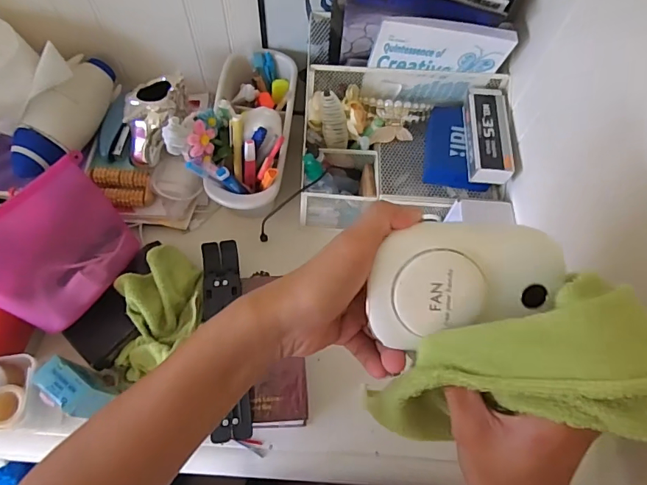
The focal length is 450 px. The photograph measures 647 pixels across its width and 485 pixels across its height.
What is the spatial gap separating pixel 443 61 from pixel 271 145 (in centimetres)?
23.2

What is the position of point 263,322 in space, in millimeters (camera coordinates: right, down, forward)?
(-35, 47, 263)

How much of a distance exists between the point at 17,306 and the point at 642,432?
540 mm

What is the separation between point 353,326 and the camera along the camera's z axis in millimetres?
310

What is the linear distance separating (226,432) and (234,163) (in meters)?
0.332

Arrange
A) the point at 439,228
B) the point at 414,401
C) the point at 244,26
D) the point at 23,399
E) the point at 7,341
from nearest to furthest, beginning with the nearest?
the point at 439,228 < the point at 414,401 < the point at 23,399 < the point at 7,341 < the point at 244,26

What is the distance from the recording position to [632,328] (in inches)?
8.99

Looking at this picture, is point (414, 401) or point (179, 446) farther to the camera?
point (414, 401)

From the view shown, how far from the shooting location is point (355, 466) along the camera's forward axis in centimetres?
53.1

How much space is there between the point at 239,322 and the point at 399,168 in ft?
1.372

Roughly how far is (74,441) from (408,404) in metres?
0.210

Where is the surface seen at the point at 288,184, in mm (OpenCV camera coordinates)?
(-50, -81, 621)

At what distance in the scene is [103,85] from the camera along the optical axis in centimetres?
61.8

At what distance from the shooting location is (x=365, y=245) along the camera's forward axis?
0.853 ft

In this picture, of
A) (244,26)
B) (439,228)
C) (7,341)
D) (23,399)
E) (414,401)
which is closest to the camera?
(439,228)

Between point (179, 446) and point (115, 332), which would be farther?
point (115, 332)

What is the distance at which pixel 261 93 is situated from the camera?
0.606 meters

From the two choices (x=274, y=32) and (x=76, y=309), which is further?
(x=274, y=32)

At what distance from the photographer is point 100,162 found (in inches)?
24.31

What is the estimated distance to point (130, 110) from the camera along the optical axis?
55.8cm

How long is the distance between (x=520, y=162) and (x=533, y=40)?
0.450 ft

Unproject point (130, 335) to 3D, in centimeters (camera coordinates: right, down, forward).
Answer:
(-22.6, 10.9, 51.4)

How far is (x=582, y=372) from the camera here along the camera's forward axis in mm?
227
